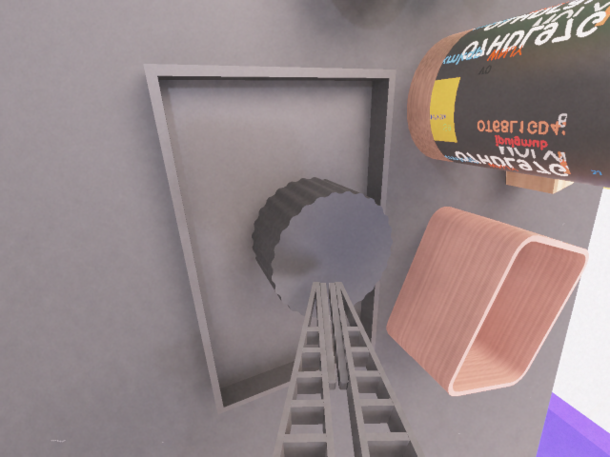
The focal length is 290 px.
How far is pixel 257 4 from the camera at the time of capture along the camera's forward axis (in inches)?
4.09

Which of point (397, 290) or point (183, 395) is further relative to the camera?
point (397, 290)

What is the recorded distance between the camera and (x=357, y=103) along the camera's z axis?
12.9cm

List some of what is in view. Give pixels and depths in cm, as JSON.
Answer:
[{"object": "bin", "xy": [466, 291], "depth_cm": 15.1}, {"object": "cap", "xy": [320, 241], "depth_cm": 11.1}, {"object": "tray", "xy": [237, 178], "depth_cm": 11.9}]

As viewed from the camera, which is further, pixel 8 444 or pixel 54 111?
pixel 8 444

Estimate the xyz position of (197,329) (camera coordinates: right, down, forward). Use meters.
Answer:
(-0.051, 0.048, 0.138)

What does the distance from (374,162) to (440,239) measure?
0.067 meters

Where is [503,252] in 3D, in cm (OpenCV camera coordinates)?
(9.4, 1.2, 13.8)

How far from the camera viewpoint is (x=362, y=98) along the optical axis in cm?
12.9

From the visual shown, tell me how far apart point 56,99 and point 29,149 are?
0.060ft

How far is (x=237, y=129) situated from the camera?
112 millimetres

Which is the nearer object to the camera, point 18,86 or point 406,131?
point 18,86

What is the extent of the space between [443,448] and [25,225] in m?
0.387

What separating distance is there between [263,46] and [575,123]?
105 millimetres

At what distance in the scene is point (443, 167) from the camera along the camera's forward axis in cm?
16.7

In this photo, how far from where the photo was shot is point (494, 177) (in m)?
0.188

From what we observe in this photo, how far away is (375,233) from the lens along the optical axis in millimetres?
121

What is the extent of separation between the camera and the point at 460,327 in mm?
150
